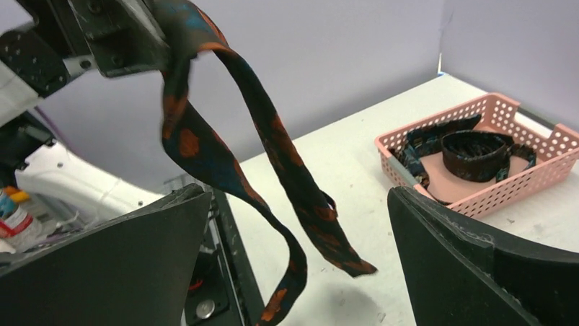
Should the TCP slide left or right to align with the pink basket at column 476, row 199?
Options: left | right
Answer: right
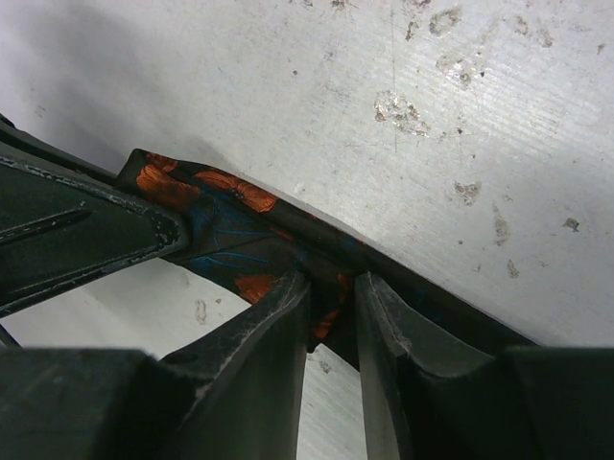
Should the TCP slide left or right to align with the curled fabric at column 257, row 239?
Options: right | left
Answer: left
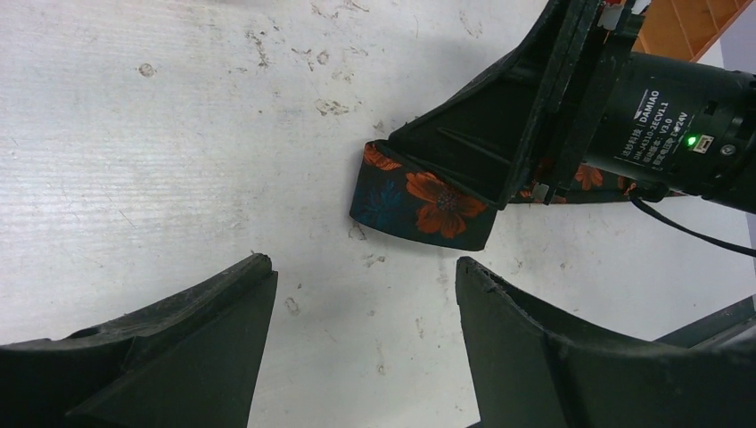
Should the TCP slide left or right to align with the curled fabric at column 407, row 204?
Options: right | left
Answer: right
